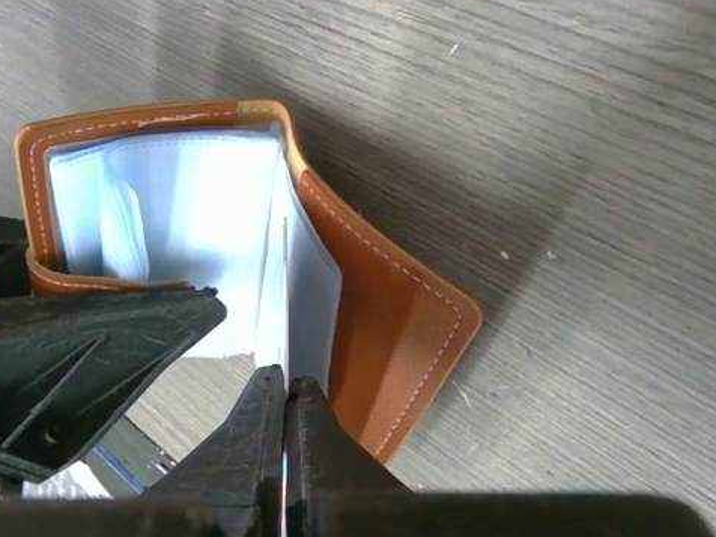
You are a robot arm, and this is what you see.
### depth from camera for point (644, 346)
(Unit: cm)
Depth: 15.6 cm.

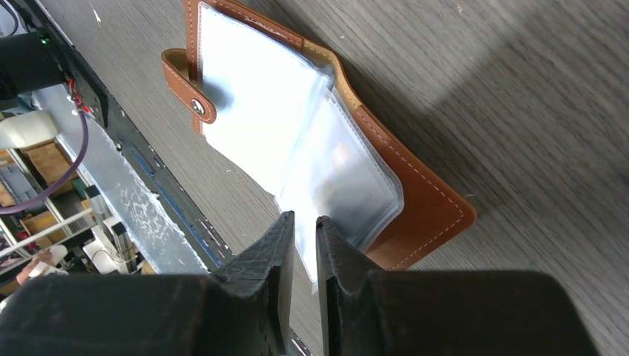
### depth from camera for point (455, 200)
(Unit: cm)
Depth: 11.3 cm.

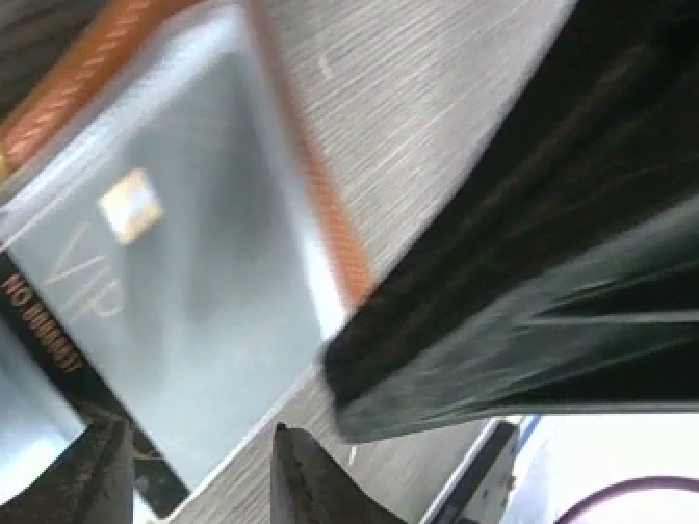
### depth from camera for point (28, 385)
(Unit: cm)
Depth: 13.4 cm.

